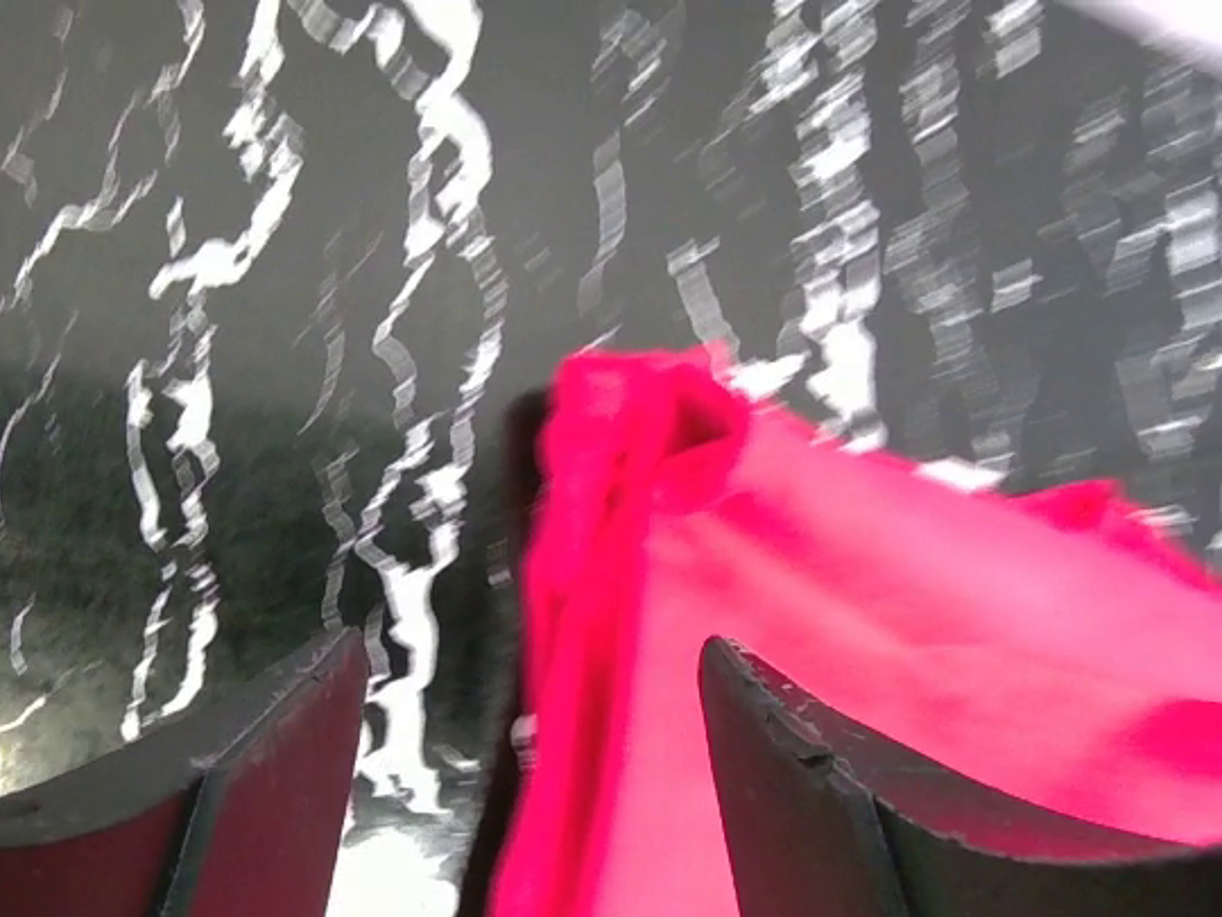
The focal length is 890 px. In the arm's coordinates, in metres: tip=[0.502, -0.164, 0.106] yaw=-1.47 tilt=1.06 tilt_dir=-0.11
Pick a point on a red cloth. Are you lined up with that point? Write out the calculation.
Red cloth: at (1035, 639)
Spot straight below the gripper: (417, 673)
Offset right in the image: about 0.173 m
Offset up in the image: about 0.013 m
Image right, in the arm's axes = (cos(yaw), sin(yaw)) = (cos(-1.47), sin(-1.47)) = (0.101, -0.995)
Image up, in the arm's axes = (-sin(yaw), cos(yaw)) = (0.995, 0.101)
Move = offset right * image right + offset up * image up = 0.173 * (0.101, -0.995) + 0.013 * (0.995, 0.101) = (0.030, -0.171) m
New position = tip + move = (0.502, -0.164) + (0.030, -0.171) = (0.532, -0.335) m
Length of the move = sqrt(0.030^2 + (-0.171)^2) = 0.174 m
Lined up (within 0.02 m)? 0.174 >= 0.02, so no
